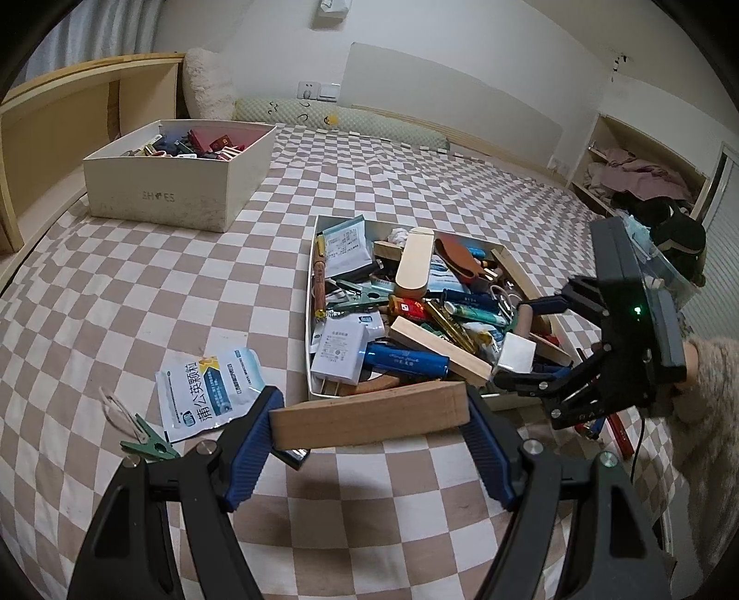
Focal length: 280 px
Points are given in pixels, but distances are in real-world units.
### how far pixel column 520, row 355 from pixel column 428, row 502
5.6 inches.

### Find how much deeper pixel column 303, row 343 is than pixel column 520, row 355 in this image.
2.1 inches.

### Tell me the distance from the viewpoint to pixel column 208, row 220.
13.8 inches.

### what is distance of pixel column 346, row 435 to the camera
3.5 inches.

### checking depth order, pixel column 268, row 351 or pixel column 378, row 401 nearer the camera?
Pixel column 378, row 401.

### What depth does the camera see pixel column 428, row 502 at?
7.2 inches.

